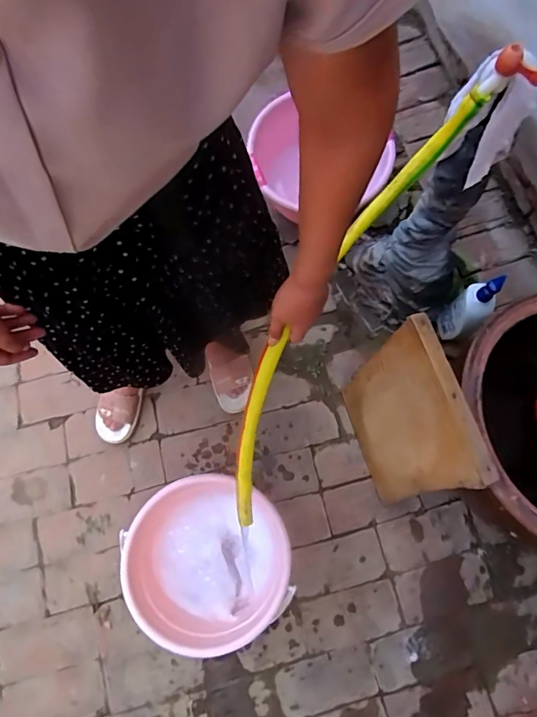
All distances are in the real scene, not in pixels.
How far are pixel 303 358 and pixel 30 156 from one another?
109.5 cm

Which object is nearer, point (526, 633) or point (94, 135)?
point (94, 135)

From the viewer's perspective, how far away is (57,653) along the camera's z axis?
3.889 ft

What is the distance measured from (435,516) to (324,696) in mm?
511

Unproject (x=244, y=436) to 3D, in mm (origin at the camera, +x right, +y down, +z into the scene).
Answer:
(-36, 122, 725)

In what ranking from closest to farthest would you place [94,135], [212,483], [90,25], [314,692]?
[90,25], [94,135], [212,483], [314,692]

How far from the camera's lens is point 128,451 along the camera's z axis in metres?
1.29

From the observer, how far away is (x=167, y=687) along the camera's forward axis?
1132 mm

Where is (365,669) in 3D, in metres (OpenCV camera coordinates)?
(0.239, 0.760, 1.118)

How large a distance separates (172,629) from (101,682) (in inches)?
18.66

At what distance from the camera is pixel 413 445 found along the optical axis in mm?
940

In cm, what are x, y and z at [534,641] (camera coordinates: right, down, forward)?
(65.7, 69.9, 110.8)

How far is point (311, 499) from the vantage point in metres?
1.23

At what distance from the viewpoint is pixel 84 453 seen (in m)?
1.30

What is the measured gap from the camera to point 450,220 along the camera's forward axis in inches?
37.52

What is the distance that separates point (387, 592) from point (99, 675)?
741 millimetres

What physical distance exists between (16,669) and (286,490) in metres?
0.80

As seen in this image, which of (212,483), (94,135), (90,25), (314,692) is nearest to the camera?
(90,25)

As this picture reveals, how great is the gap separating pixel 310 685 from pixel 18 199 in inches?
48.66

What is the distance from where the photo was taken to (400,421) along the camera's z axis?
97.2cm

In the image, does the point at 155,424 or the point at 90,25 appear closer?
the point at 90,25

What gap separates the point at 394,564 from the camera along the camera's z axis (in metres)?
1.16

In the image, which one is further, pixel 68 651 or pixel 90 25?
pixel 68 651
